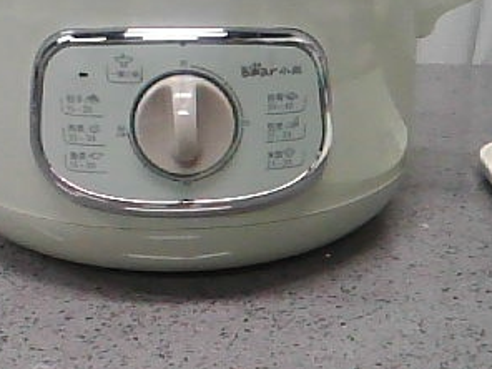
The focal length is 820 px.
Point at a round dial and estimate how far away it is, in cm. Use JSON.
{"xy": [182, 118], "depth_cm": 30.9}
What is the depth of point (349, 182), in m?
0.366
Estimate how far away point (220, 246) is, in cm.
34.9
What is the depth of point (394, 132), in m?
0.388
